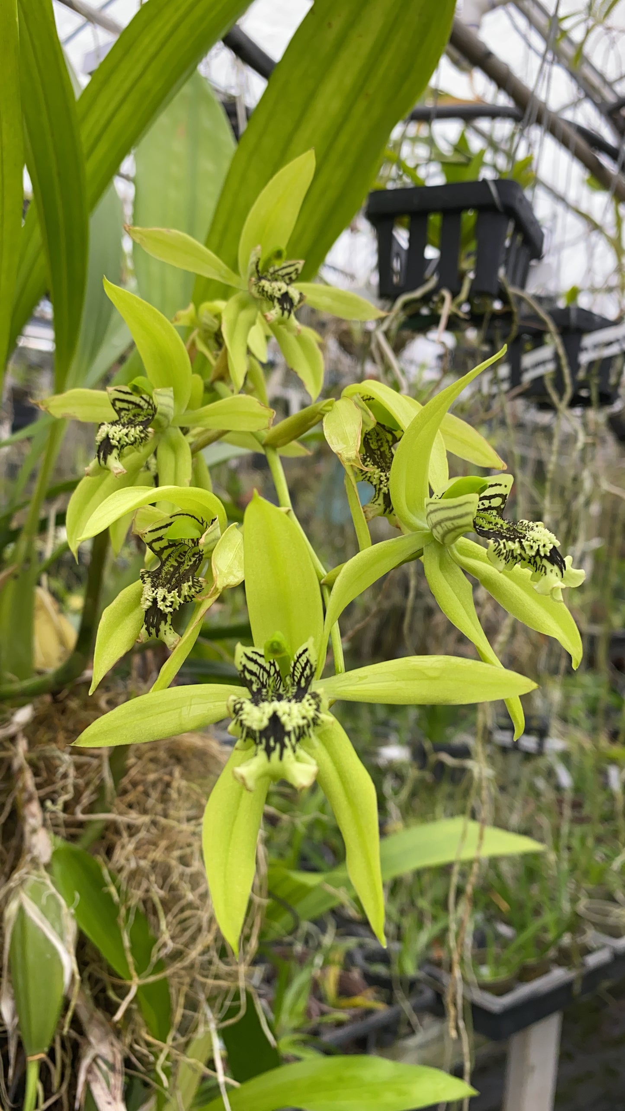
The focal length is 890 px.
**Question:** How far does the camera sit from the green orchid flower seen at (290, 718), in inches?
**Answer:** 8.0 in

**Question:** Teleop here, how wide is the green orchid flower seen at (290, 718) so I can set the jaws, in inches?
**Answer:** 3.9 in

